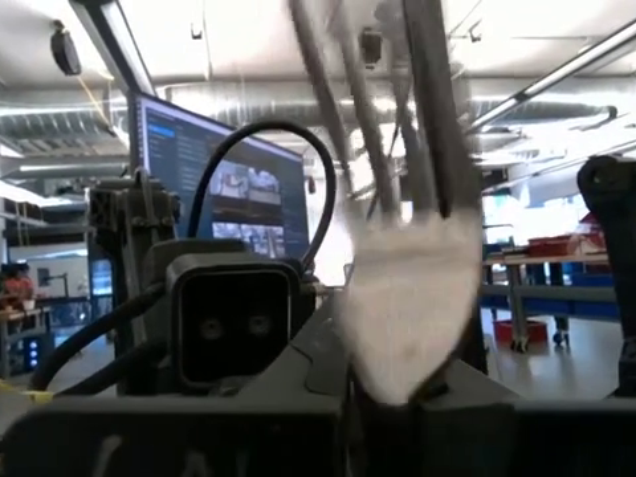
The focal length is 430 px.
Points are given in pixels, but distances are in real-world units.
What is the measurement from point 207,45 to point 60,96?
151.4 centimetres

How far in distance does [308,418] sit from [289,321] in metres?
0.132

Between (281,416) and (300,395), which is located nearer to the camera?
(281,416)

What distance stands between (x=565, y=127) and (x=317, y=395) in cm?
581.8

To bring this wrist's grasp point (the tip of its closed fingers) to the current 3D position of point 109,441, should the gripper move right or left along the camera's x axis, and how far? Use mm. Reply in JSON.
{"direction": "left", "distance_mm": 24}

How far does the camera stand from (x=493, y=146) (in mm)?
5154

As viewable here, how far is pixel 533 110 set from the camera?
4.643 meters

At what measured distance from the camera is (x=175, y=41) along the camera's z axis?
3.386m

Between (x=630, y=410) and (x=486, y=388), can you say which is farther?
(x=486, y=388)

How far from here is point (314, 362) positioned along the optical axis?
0.069 meters

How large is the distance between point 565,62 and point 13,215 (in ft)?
19.874

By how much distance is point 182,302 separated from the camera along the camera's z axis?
6.17 inches

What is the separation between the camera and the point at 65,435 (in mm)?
34

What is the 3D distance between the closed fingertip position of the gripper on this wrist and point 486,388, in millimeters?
52

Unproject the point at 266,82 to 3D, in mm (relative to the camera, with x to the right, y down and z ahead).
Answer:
(-466, -1414, 3894)

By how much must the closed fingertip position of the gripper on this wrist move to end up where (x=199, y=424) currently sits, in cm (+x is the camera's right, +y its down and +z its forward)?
(-1.7, -0.5, -7.5)

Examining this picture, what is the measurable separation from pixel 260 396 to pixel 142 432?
0.086ft

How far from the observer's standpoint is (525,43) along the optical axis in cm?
395.0

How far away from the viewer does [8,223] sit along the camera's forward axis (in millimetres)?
4621

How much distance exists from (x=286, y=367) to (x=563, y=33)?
15.827ft

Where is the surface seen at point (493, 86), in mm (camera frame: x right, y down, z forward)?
(1798, -1557, 4449)

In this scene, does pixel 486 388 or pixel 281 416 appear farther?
pixel 486 388

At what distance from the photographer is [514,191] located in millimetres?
4952

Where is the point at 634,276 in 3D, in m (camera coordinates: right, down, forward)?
(0.395, 0.047, 0.543)
